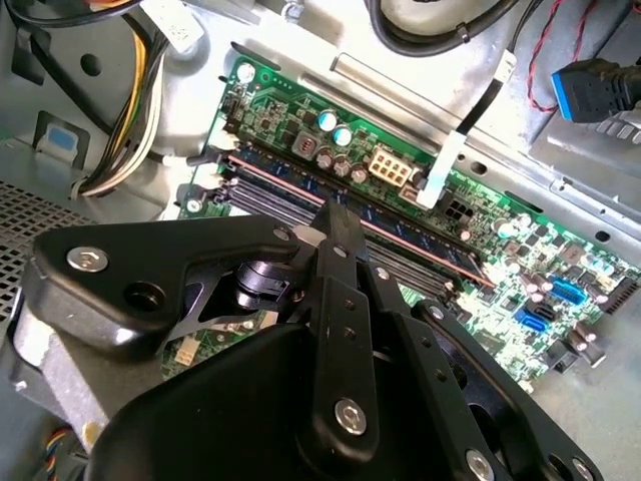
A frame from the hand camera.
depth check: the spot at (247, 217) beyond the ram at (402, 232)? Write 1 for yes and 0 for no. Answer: 0
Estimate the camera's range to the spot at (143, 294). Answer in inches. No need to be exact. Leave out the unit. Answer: 3
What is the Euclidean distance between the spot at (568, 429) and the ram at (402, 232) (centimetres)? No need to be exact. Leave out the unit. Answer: 16
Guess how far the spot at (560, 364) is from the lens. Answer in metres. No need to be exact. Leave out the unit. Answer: 0.24
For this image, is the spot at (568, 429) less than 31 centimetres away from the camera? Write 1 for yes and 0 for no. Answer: 1
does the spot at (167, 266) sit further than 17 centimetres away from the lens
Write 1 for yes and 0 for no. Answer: 0
